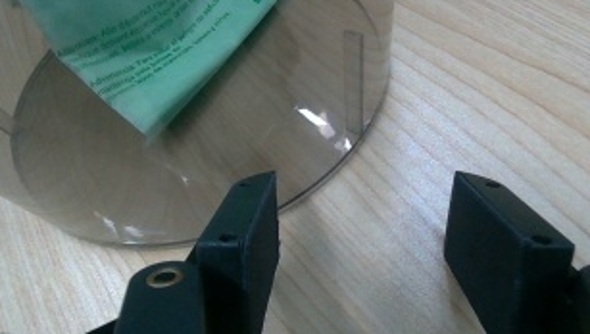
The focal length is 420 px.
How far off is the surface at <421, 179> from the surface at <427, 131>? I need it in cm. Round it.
2 cm
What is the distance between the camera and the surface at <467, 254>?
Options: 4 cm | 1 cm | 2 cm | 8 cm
8 cm
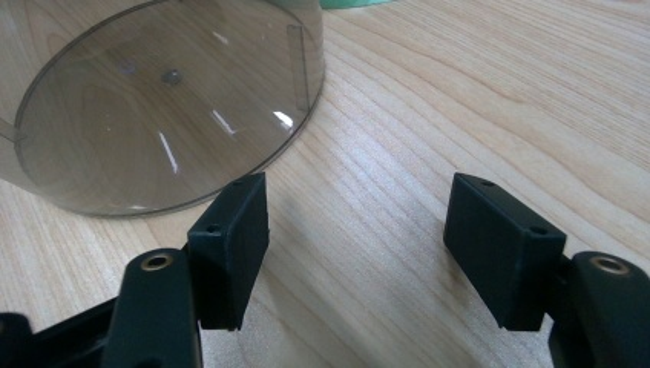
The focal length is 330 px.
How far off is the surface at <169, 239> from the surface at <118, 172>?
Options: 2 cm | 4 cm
4 cm
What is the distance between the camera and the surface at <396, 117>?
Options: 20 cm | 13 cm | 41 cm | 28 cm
13 cm
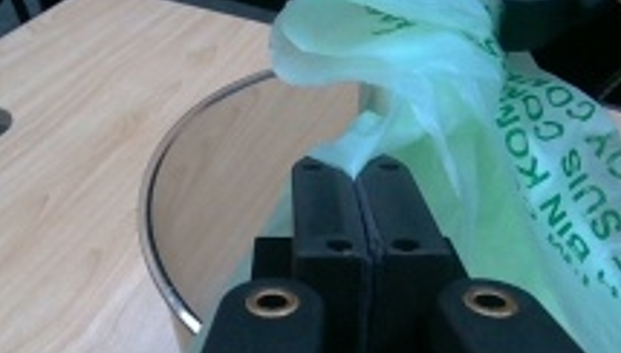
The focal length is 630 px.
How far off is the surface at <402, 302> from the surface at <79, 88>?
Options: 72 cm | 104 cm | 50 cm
50 cm
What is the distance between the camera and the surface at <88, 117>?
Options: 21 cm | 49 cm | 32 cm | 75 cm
49 cm
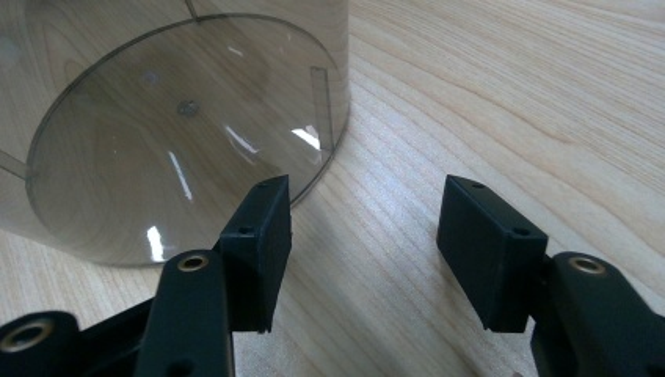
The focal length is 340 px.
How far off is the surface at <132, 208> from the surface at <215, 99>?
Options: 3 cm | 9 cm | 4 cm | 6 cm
6 cm
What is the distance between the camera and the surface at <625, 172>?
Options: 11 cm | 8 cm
11 cm
